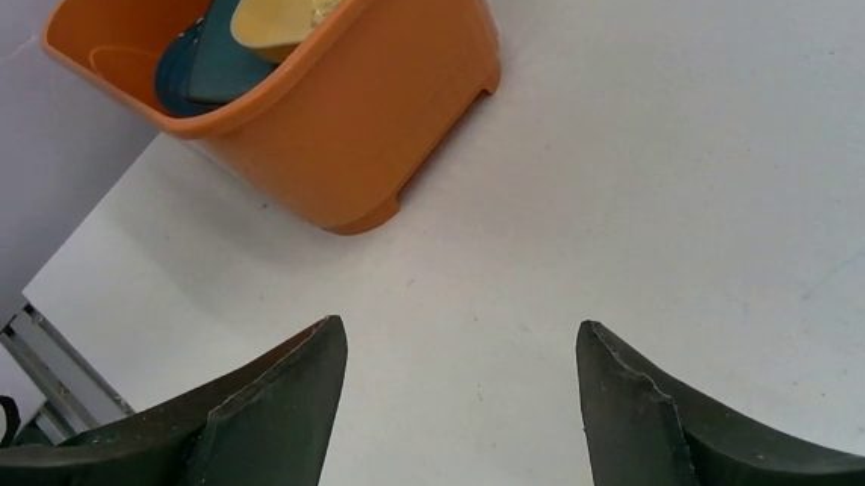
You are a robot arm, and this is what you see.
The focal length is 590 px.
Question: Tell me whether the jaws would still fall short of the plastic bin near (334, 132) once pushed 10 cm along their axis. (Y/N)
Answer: Y

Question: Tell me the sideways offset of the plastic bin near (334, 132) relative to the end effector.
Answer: left: 9.6 cm

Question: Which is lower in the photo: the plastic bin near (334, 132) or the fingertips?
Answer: the fingertips

